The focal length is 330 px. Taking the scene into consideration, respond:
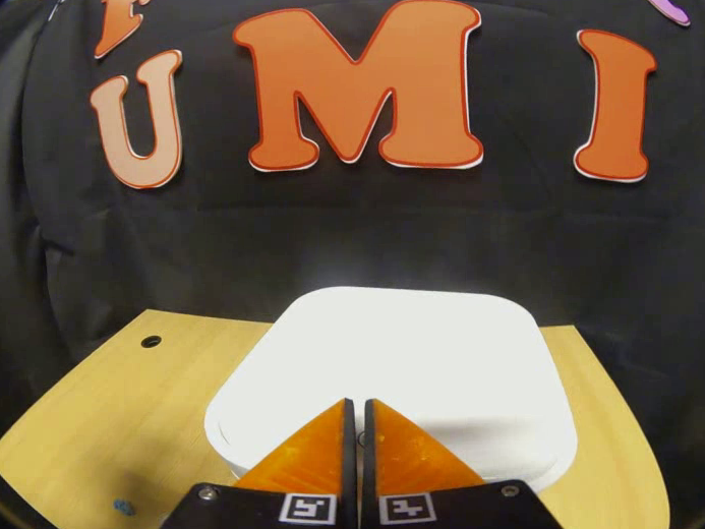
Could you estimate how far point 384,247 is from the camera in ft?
1.680

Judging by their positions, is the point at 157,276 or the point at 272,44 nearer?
the point at 272,44

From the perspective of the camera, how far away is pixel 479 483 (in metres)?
0.073

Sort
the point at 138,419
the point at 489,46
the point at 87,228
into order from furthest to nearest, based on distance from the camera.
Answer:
the point at 87,228, the point at 138,419, the point at 489,46

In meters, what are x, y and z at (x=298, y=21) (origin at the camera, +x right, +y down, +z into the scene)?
(-0.077, -0.390, 0.334)

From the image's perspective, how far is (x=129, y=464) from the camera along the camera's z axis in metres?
0.321

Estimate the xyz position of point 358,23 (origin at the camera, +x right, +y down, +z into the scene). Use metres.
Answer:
(0.008, -0.370, 0.326)

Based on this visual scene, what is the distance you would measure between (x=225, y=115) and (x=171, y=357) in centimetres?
54.2

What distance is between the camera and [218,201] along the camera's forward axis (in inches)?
20.84

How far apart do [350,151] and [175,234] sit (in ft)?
1.340

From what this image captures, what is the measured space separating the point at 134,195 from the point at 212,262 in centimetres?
24.6

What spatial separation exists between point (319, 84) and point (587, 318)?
2.149ft

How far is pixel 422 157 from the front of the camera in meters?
0.415

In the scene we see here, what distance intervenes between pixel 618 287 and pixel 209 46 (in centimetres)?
85.1

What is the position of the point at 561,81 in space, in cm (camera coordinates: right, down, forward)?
(28.3, -28.3, 30.7)

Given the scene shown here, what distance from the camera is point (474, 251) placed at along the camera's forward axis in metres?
0.482

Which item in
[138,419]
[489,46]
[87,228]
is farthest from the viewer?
[87,228]

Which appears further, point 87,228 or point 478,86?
point 87,228

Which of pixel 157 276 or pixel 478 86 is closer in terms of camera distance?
pixel 478 86

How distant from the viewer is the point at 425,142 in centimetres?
40.3

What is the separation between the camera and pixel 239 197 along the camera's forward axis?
0.516 m

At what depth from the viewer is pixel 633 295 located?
43.7cm

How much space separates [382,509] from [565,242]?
516 millimetres
